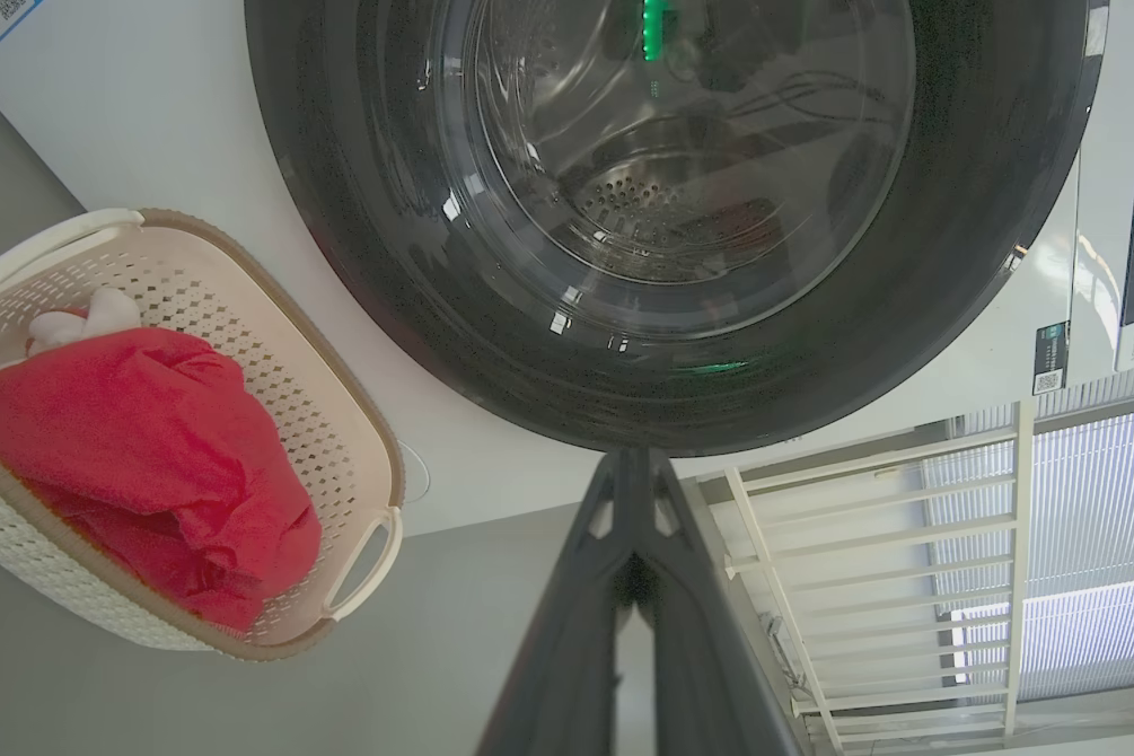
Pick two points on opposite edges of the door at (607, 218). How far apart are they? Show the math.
Physical span: about 47.6 cm
Edges: (302, 218), (1044, 218)
Span in the image = 1044 - 302 = 742 px
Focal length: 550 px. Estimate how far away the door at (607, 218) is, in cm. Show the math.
Depth = focal length * physical span / span in the image = 550 * 47.6 / 742 = 35.3 cm
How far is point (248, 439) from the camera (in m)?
0.363
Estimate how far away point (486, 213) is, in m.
0.407
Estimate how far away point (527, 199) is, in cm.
41.9
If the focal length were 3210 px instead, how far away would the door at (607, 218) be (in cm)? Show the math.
Depth = focal length * physical span / span in the image = 3210 * 47.6 / 742 = 205.9 cm
